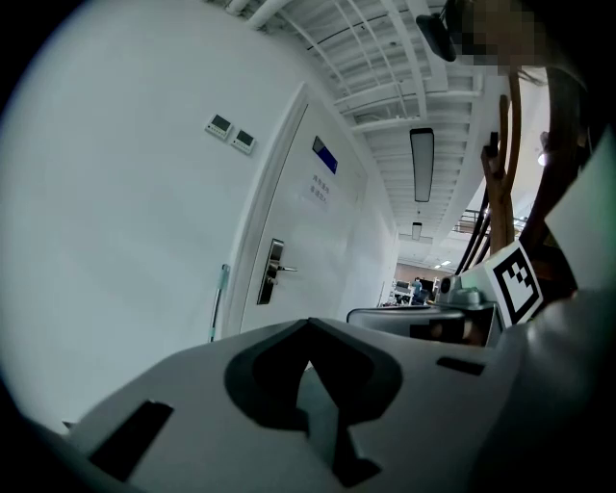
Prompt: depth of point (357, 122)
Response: 120.2 centimetres

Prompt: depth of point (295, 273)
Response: 85.2 centimetres

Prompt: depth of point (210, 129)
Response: 37.6 centimetres

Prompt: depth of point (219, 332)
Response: 50.9 centimetres

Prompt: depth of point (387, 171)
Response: 190.3 centimetres

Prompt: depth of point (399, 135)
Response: 120.5 centimetres

